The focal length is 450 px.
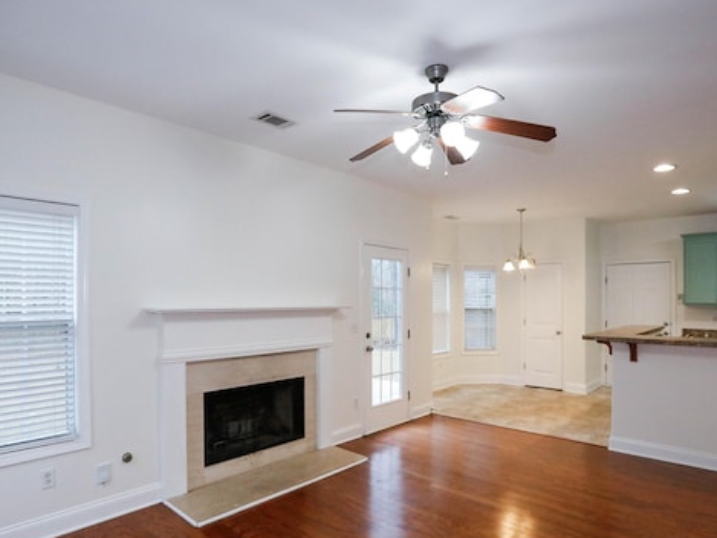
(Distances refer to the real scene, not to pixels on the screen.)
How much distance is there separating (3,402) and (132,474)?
37.9 inches

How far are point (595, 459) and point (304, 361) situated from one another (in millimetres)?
2887

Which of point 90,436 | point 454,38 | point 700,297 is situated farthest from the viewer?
point 700,297

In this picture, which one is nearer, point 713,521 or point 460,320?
point 713,521

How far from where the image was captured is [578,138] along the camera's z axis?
3.63 meters

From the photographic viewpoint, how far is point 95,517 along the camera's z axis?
2838mm

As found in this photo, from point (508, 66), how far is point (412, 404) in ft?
13.2

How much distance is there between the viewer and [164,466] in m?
3.18

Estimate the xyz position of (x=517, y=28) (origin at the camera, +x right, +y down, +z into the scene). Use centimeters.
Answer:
(76, -114, 221)

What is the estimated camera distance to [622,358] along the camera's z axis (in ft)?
14.9

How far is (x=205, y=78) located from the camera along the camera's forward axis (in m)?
2.71

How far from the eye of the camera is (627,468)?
396 cm

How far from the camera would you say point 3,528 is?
2.49 meters

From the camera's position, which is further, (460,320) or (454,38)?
(460,320)

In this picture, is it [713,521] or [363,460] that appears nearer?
[713,521]

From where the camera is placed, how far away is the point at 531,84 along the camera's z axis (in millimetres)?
2774

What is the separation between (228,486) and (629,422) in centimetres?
385

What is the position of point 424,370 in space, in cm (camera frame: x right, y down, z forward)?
(84, 131, 568)

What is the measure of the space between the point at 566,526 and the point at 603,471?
1235mm

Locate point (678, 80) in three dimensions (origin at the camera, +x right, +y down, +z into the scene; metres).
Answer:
(1.87, -1.10, 2.74)

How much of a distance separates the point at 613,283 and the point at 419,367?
4.08 metres

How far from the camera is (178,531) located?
9.06 ft

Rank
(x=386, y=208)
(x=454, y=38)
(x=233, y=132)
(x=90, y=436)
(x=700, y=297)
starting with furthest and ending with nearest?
(x=700, y=297) > (x=386, y=208) > (x=233, y=132) > (x=90, y=436) > (x=454, y=38)
